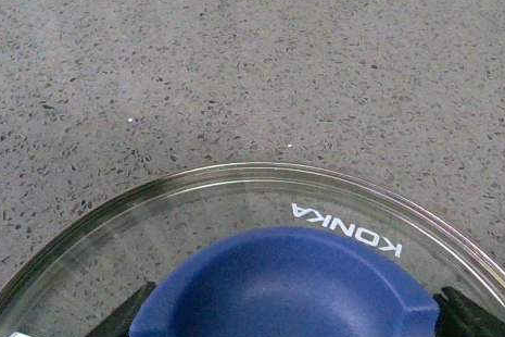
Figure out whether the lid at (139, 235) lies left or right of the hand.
left
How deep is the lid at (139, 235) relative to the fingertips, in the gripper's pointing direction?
about 3.8 centimeters
